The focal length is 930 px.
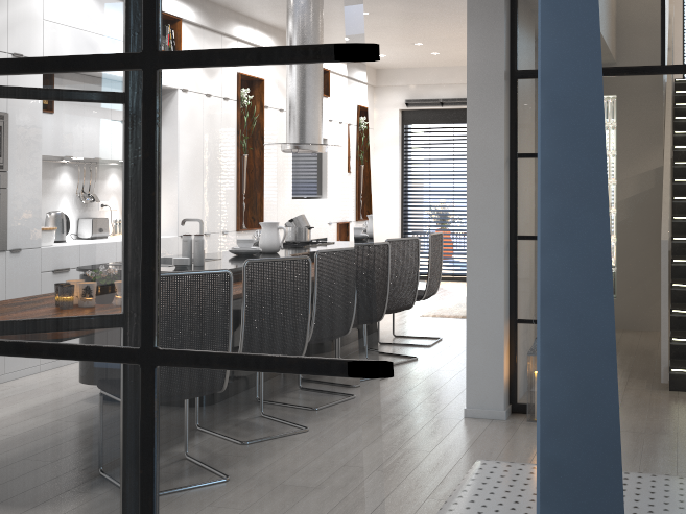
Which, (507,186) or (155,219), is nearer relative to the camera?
(155,219)

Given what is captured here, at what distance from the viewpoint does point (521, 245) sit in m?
5.76

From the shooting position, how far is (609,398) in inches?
58.7

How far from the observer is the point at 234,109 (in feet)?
5.13

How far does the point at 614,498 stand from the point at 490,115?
4.30m

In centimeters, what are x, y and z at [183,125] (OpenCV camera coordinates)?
(-27, -23, 160)

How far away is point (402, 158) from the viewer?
48.0 ft

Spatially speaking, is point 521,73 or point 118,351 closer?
point 118,351

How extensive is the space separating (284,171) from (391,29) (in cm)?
977

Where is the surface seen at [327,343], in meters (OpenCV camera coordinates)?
(-0.02, 0.14, 1.53)

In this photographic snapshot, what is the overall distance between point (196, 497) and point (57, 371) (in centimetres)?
34

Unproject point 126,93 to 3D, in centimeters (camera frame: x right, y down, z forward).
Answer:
(-38, -29, 163)

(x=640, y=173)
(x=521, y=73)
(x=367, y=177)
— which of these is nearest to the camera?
(x=367, y=177)

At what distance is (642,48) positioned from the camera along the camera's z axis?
542 cm

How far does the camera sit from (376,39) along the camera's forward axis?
458 inches

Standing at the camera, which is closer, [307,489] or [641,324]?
[307,489]

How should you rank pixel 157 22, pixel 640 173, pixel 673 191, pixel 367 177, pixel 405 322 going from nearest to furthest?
pixel 367 177, pixel 157 22, pixel 673 191, pixel 640 173, pixel 405 322

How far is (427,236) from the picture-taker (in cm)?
1482

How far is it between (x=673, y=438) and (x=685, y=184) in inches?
155

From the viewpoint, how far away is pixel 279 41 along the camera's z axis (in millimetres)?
1527

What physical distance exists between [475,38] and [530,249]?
1.36 m

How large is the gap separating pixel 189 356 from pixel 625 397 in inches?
203

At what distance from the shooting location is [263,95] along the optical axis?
1.54 metres
